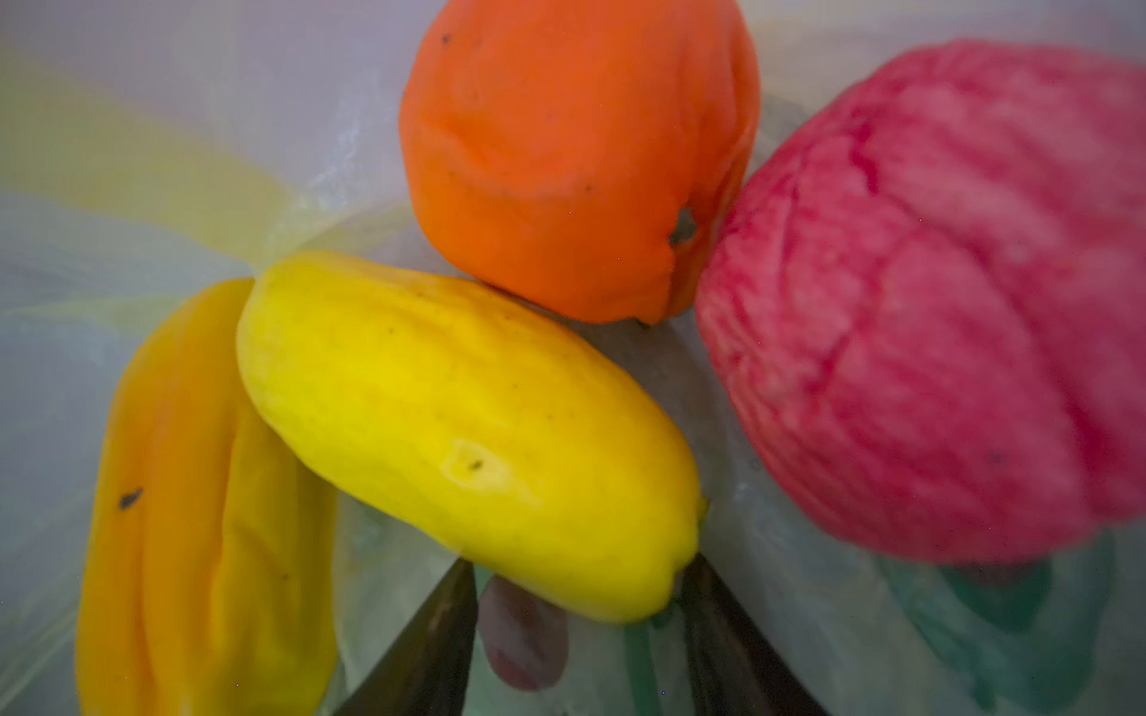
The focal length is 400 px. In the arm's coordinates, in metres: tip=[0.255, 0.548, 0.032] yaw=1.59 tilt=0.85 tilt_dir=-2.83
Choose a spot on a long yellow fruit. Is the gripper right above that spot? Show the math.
Long yellow fruit: pixel (473, 434)
Going straight down, the gripper lands at: (584, 570)
Gap right in the picture ~ -0.005 m
Gap up in the picture ~ 0.026 m
Picture right, in the arm's axes = (cos(yaw), sin(yaw)) = (cos(1.59), sin(1.59)) = (-0.019, 1.000)
Picture up, in the arm's axes = (-sin(yaw), cos(yaw)) = (-1.000, -0.019)
Move = gap right * picture right + gap up * picture up = -0.005 * (-0.019, 1.000) + 0.026 * (-1.000, -0.019) = (-0.026, -0.005) m
Target = tip + move = (0.255, 0.548) + (-0.026, -0.005) = (0.229, 0.543) m
Distance to move = sqrt((-0.026)**2 + (-0.005)**2) = 0.026 m
Lined up (within 0.02 m)? 0.026 >= 0.02, so no
